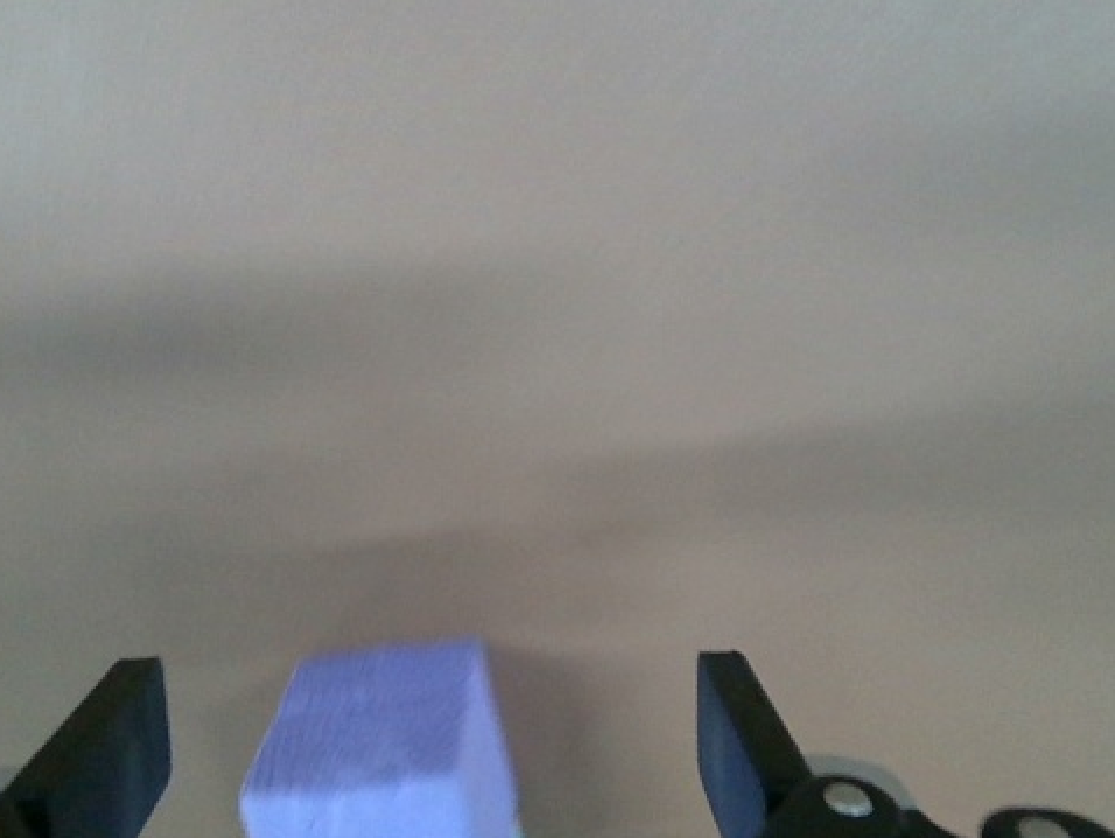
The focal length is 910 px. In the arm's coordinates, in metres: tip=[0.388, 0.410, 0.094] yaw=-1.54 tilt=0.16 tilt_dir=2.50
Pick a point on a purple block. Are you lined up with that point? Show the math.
Purple block: at (388, 766)
Spot straight below the gripper: (489, 463)
Gap right in the picture ~ -0.020 m
Gap up in the picture ~ -0.057 m
Picture right, in the arm's axes = (cos(yaw), sin(yaw)) = (cos(-1.54), sin(-1.54)) = (0.031, -1.000)
Picture up, in the arm's axes = (-sin(yaw), cos(yaw)) = (1.000, 0.031)
Move = gap right * picture right + gap up * picture up = -0.020 * (0.031, -1.000) + (-0.057) * (1.000, 0.031) = (-0.058, 0.018) m
Target = tip + move = (0.388, 0.410) + (-0.058, 0.018) = (0.330, 0.428) m
Length of the move = sqrt((-0.058)**2 + 0.018**2) = 0.061 m
Lined up (within 0.02 m)? 0.061 >= 0.02, so no
